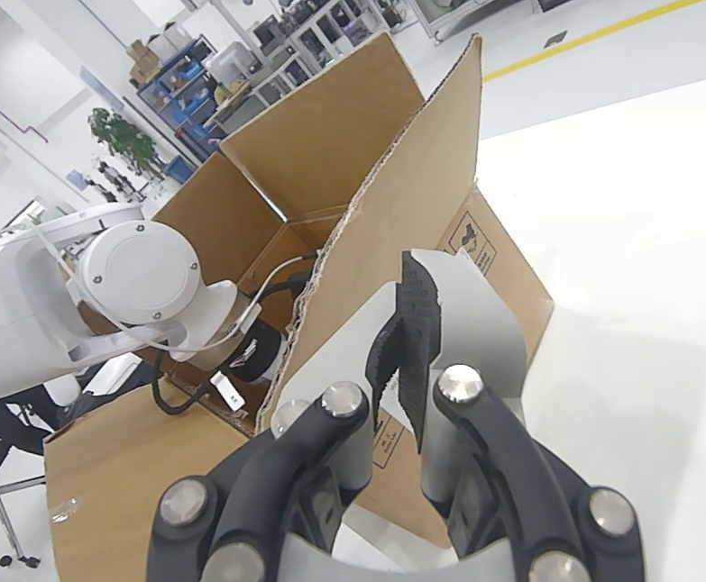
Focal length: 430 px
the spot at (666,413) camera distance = 29 cm.
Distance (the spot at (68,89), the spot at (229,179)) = 699 cm.
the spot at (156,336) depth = 34 cm.
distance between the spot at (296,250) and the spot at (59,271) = 21 cm.
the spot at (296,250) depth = 48 cm.
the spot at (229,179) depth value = 44 cm.
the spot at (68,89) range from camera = 590 cm.
